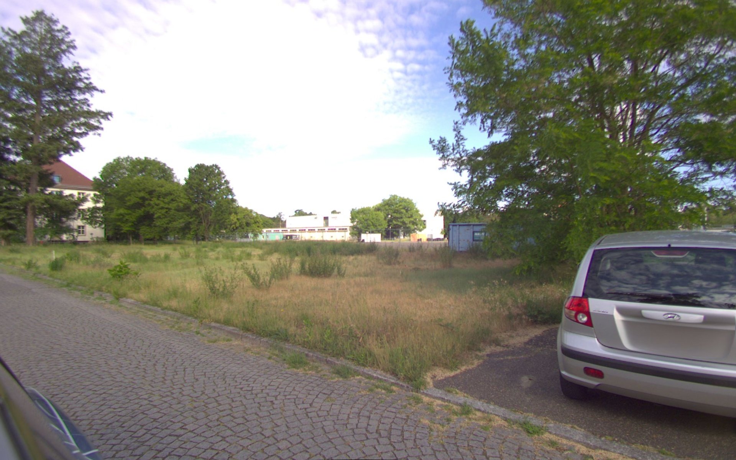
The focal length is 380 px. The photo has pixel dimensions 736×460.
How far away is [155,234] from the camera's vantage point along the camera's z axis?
64642 millimetres

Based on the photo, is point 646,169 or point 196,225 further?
point 196,225

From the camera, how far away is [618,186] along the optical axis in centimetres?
623

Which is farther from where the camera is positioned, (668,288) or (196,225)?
(196,225)

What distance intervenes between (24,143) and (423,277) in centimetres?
5416

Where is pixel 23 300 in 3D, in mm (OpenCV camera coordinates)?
(-8313, 1709, 9385)

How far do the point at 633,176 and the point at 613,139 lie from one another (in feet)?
2.48

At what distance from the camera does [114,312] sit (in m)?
7.93

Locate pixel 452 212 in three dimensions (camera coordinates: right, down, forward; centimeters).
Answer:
(208, -37, 884)

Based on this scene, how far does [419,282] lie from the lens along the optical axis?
1018 centimetres

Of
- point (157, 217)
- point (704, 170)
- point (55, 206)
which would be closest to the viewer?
point (704, 170)

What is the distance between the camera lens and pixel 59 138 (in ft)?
171

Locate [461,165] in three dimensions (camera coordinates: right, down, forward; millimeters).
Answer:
(2529, -1562, 9774)

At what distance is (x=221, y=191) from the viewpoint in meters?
52.6

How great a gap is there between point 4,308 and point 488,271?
1143 cm

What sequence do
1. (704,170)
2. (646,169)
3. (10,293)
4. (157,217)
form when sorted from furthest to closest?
1. (157,217)
2. (10,293)
3. (704,170)
4. (646,169)

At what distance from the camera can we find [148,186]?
60867mm

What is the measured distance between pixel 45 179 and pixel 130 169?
27612 millimetres

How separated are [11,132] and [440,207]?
181ft

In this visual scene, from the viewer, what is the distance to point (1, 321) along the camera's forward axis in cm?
685

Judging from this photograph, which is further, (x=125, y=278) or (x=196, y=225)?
(x=196, y=225)

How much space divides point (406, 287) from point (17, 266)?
2254 centimetres

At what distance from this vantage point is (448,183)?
9064 mm
